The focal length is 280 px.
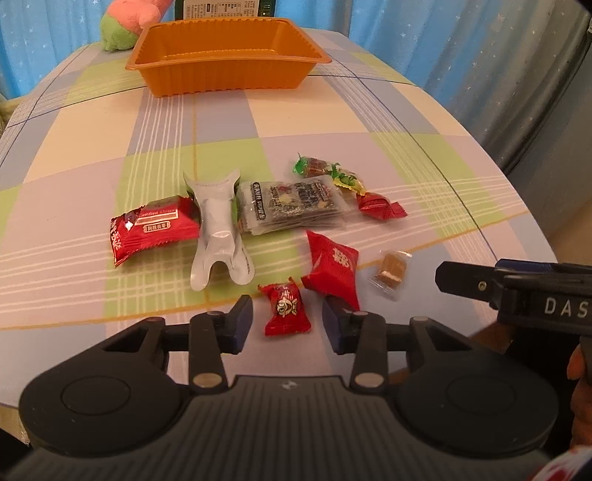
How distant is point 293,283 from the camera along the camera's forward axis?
182 mm

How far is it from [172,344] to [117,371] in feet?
0.11

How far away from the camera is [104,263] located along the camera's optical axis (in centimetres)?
18.1

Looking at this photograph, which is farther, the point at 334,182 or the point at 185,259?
the point at 334,182

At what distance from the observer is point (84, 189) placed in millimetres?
217

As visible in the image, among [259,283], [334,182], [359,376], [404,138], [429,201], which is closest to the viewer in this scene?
[359,376]

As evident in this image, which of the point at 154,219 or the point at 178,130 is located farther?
the point at 178,130

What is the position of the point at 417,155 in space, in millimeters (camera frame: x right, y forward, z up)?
(169, 327, 103)

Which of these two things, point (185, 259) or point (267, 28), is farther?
point (267, 28)

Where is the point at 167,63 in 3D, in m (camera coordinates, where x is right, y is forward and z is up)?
(-0.144, 0.260, 0.202)

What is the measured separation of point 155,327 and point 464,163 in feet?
1.40

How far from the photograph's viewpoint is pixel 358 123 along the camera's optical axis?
1.140 feet

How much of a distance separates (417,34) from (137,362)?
105.8 centimetres

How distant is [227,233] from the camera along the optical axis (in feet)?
0.62

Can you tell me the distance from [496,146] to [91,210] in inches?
59.17

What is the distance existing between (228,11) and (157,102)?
292 millimetres

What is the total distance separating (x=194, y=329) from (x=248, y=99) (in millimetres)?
335

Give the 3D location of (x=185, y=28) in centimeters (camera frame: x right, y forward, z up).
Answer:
(-18.4, 36.8, 36.8)

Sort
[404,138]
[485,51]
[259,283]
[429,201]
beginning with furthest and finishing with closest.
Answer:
[485,51], [404,138], [429,201], [259,283]

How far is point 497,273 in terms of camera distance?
5.07 inches

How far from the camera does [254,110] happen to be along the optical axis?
0.33 metres

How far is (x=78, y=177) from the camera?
8.85 inches

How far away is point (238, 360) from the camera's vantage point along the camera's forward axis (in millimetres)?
162
